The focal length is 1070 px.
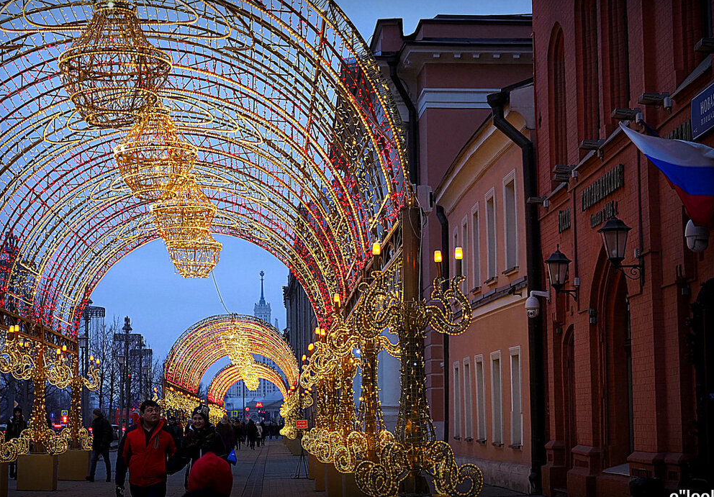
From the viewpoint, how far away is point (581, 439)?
18029 mm

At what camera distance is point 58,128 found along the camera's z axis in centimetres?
3077

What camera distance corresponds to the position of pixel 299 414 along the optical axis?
59576mm

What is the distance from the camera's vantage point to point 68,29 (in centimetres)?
2243

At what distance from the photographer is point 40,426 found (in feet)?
91.9

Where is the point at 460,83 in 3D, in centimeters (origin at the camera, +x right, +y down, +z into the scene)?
(324, -520, 3376)

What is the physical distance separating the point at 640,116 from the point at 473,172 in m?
12.8

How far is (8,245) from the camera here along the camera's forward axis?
34501 mm

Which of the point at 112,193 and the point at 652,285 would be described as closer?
the point at 652,285

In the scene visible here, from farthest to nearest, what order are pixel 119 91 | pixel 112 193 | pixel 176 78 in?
pixel 112 193 → pixel 176 78 → pixel 119 91

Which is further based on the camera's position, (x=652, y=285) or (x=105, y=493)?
(x=105, y=493)

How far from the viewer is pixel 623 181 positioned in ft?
50.7

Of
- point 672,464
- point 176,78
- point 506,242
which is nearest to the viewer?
point 672,464

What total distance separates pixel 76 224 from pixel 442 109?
563 inches

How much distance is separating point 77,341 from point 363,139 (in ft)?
74.5

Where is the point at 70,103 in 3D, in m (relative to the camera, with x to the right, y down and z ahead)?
(-8.18, -4.15, 30.43)

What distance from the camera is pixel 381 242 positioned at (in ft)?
90.3

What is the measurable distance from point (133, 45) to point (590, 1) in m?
7.97

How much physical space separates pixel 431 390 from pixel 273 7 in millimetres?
15762

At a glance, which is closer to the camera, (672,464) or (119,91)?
(672,464)

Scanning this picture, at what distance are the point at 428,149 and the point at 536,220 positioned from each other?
1290 cm

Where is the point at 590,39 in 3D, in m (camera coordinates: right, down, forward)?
(3.91, -3.51, 18.02)

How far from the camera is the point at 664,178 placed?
13.8m
